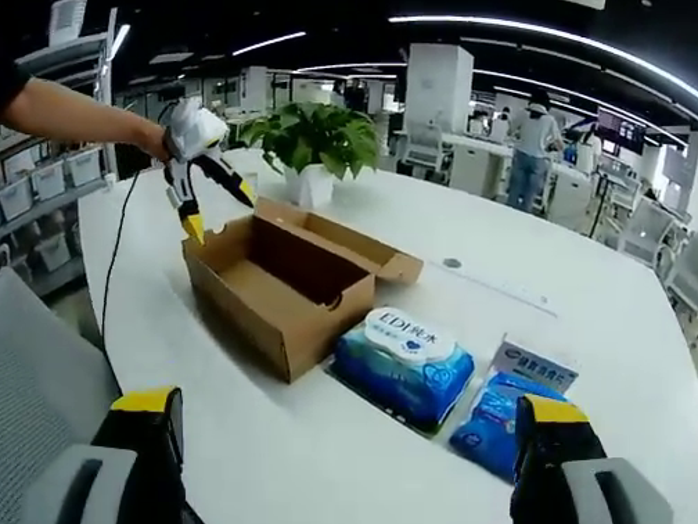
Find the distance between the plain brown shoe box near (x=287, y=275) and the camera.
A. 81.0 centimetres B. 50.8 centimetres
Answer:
B.
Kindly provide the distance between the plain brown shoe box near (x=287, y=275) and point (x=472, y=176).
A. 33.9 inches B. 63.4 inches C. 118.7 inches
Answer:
C.
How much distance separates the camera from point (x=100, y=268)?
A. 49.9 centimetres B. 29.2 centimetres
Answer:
A.
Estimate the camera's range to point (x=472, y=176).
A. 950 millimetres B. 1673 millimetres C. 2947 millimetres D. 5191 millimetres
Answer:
C.
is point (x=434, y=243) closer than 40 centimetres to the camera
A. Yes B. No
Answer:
B.
